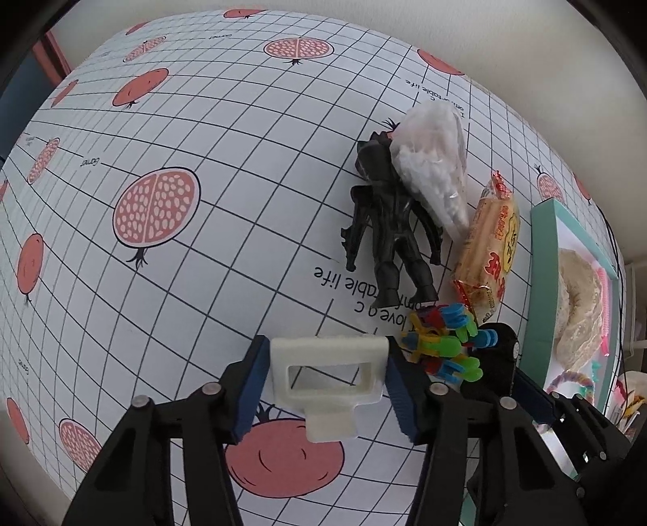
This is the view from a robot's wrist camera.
<question>How far is the spot at pixel (340, 367) from the spot at pixel (421, 230), in centimeters?</question>
<answer>9.6 cm.</answer>
<question>Going by depth from the camera, is the spot at pixel (272, 134) the nearer one relative to the spot at pixel (430, 363)?</question>
<answer>No.</answer>
<question>Estimate how far the spot at pixel (164, 310) lies from the spot at pixel (272, 134) in the physical scene. In centimeters, please.</question>
<answer>13.3 cm.</answer>
